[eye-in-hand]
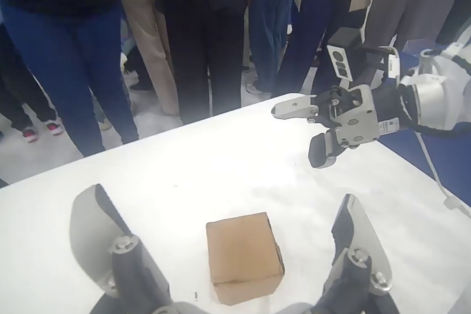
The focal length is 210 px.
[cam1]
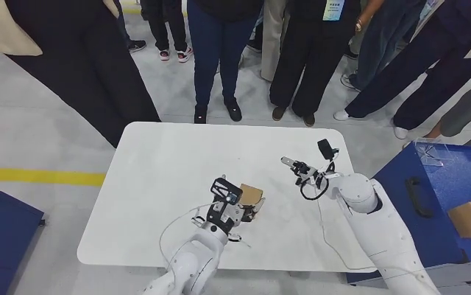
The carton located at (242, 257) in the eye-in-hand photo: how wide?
8.3 centimeters

